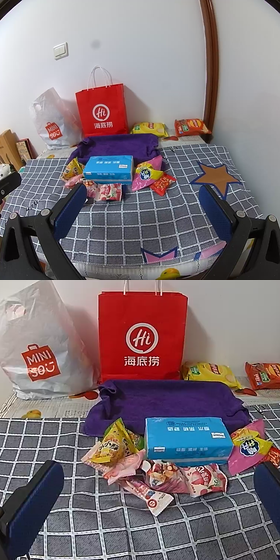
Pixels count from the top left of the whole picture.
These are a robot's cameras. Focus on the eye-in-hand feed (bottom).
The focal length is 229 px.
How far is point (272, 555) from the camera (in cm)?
24.6
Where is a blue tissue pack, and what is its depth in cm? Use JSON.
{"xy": [186, 442], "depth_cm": 38.6}
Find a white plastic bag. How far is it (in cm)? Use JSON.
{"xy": [35, 347], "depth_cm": 49.8}
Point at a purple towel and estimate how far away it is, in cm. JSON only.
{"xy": [167, 400], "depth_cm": 60.0}
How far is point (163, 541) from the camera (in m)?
0.271
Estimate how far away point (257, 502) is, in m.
0.323
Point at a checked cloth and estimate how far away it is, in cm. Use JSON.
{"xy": [163, 540], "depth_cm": 27.3}
